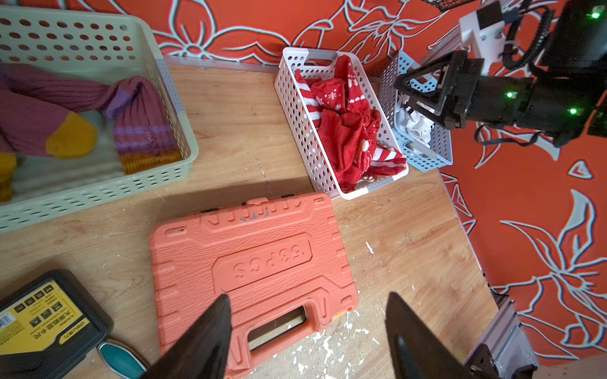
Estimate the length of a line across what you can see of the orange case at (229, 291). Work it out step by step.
Actual size ~ 26.2 cm
Edge pixels: (156, 310), (348, 263)
Size in pixels = sqrt((348 - 156)**2 + (310 - 263)**2) = 198 px
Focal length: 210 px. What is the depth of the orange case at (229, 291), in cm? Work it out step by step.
Distance from the camera = focal length * actual size / size in pixels = 210 * 26.2 / 198 = 27.8 cm
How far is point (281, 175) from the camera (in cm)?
41.3
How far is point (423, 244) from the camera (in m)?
0.53
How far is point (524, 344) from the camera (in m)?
0.60
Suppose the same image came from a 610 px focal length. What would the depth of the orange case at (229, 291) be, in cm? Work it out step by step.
Distance from the camera = focal length * actual size / size in pixels = 610 * 26.2 / 198 = 80.7 cm
